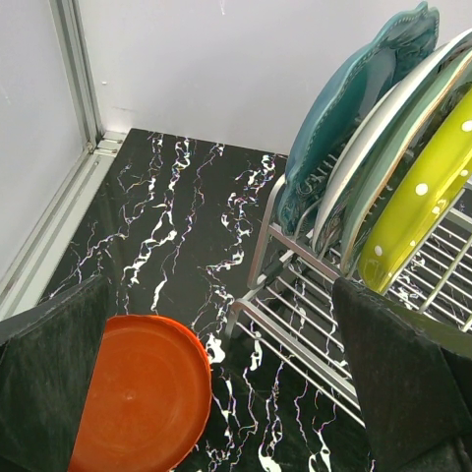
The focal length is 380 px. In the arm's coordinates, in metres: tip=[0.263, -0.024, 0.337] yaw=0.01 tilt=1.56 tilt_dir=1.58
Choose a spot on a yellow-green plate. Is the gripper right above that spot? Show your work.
Yellow-green plate: at (457, 147)
Going straight down, the gripper lands at: (196, 458)
Error right in the image ~ 0.131 m
Error up in the image ~ 0.099 m
Image right, in the arm's axes = (cos(yaw), sin(yaw)) = (cos(0.01), sin(0.01)) = (1.000, 0.010)
Image up, in the arm's axes = (-sin(yaw), cos(yaw)) = (-0.010, 1.000)
Move = error right * image right + error up * image up = 0.131 * (1.000, 0.010) + 0.099 * (-0.010, 1.000) = (0.130, 0.100) m
Goal = tip + move = (0.263, -0.024) + (0.130, 0.100) = (0.393, 0.076) m
Distance to move = sqrt(0.130**2 + 0.100**2) = 0.164 m
Lined up (within 0.02 m)? 0.164 >= 0.02, so no
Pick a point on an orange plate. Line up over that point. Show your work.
Orange plate: at (149, 395)
Going straight down, the gripper lands at: (196, 458)
Error right in the image ~ -0.055 m
Error up in the image ~ 0.058 m
Image right, in the arm's axes = (cos(yaw), sin(yaw)) = (cos(0.01), sin(0.01)) = (1.000, 0.010)
Image up, in the arm's axes = (-sin(yaw), cos(yaw)) = (-0.010, 1.000)
Move = error right * image right + error up * image up = -0.055 * (1.000, 0.010) + 0.058 * (-0.010, 1.000) = (-0.056, 0.057) m
Goal = tip + move = (0.263, -0.024) + (-0.056, 0.057) = (0.207, 0.033) m
Distance to move = sqrt((-0.056)**2 + 0.057**2) = 0.080 m
Lined up already (within 0.02 m)? 0.080 >= 0.02, so no
